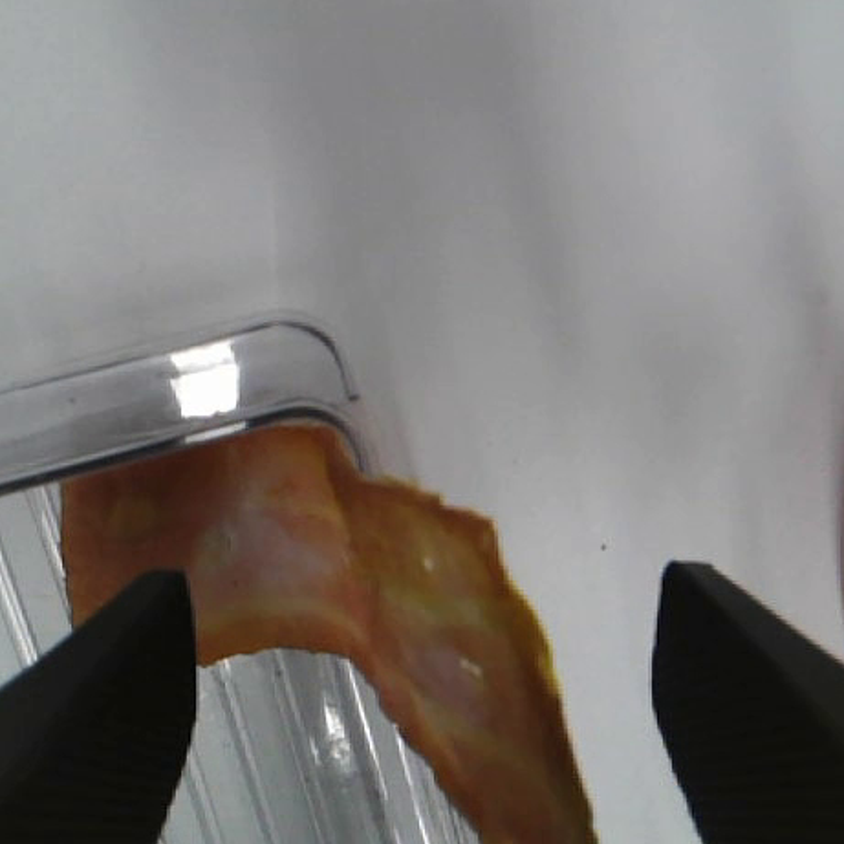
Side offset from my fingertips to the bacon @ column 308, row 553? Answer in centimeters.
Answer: That's 2.0 centimeters to the left.
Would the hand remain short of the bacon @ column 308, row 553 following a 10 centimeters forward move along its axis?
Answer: no
